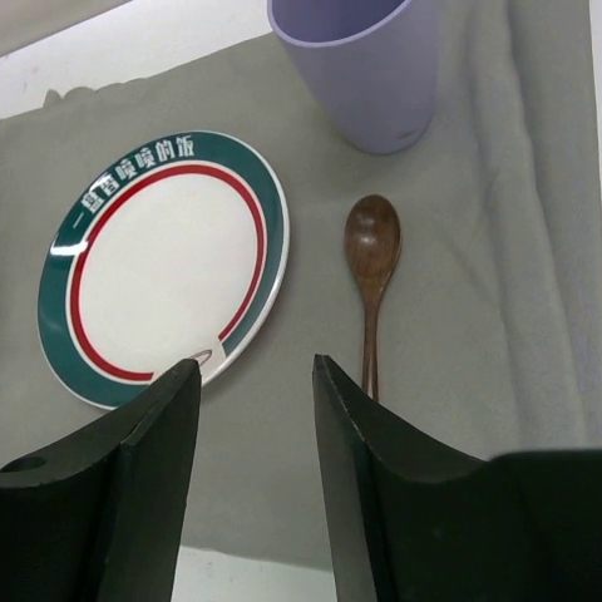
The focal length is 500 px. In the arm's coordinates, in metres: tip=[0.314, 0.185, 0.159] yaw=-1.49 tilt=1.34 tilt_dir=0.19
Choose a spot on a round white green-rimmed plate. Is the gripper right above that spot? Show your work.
Round white green-rimmed plate: at (163, 270)
Spot straight below the gripper: (367, 438)
Gap right in the image ≈ -0.129 m
Gap up in the image ≈ 0.123 m
Image right, in the arm's axes = (cos(yaw), sin(yaw)) = (cos(-1.49), sin(-1.49)) = (0.081, -0.997)
Image up, in the arm's axes = (-sin(yaw), cos(yaw)) = (0.997, 0.081)
Move = gap right · image right + gap up · image up = -0.129 · (0.081, -0.997) + 0.123 · (0.997, 0.081) = (0.112, 0.139) m
New position = tip + move = (0.314, 0.185) + (0.112, 0.139) = (0.426, 0.324) m
Distance to move = √(0.112² + 0.139²) = 0.179 m
Lined up (within 0.02 m)? 0.179 ≥ 0.02, so no
